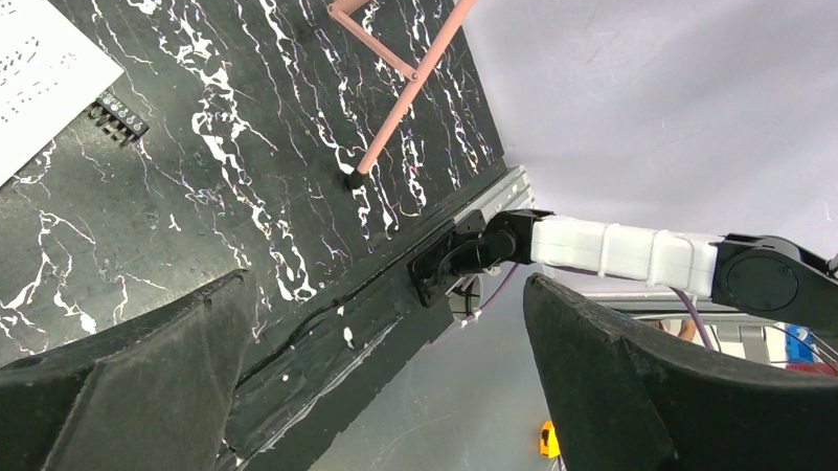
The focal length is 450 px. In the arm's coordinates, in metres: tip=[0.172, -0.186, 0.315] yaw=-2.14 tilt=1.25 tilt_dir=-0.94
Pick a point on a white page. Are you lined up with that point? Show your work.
White page: pixel (38, 72)
Where the gripper would land if lowered vertically: (105, 300)
Gap right in the image ≈ -0.068 m
Gap up in the image ≈ 0.154 m
Image right, in the arm's axes = (cos(yaw), sin(yaw)) = (cos(-2.14), sin(-2.14)) = (-0.539, -0.842)
Image up, in the arm's axes = (-sin(yaw), cos(yaw)) = (0.842, -0.539)
Move = gap right · image right + gap up · image up = -0.068 · (-0.539, -0.842) + 0.154 · (0.842, -0.539) = (0.166, -0.026) m
Goal = tip + move = (0.172, -0.186) + (0.166, -0.026) = (0.338, -0.212) m
Distance to move = √(0.166² + (-0.026)²) = 0.168 m
Lined up (within 0.02 m)? 0.168 ≥ 0.02, so no
